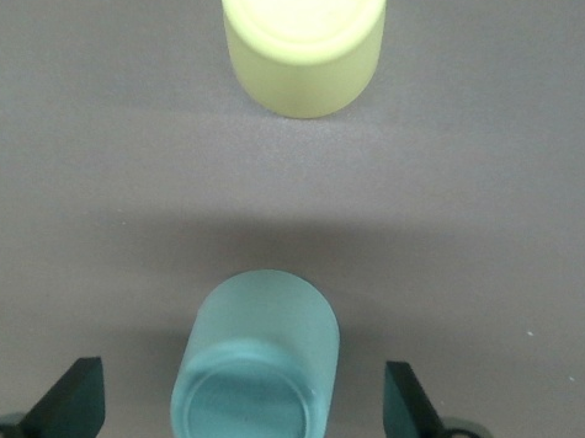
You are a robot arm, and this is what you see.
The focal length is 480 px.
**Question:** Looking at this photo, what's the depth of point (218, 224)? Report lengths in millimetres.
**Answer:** The depth of point (218, 224) is 246mm.

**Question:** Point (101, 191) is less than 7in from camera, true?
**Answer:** No

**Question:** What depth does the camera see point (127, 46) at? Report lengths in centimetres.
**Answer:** The z-distance from the camera to point (127, 46) is 23.9cm.

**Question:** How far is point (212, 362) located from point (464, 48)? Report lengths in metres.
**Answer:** As the crow flies, point (212, 362) to point (464, 48) is 0.189m.

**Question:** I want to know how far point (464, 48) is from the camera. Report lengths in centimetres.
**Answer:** In this image, the depth of point (464, 48) is roughly 23.5cm.

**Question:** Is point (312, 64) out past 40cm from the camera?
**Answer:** No

